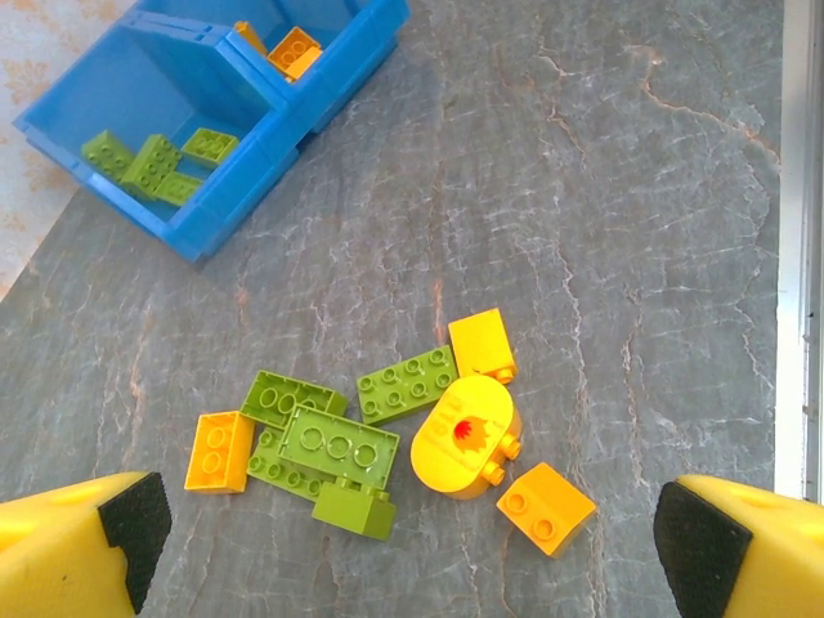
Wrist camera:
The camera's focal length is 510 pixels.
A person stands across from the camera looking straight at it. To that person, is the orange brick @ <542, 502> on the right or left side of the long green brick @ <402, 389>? Left.
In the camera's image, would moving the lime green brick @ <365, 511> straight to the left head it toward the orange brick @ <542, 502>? No.
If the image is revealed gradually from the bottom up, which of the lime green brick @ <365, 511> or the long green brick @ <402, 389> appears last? The long green brick.
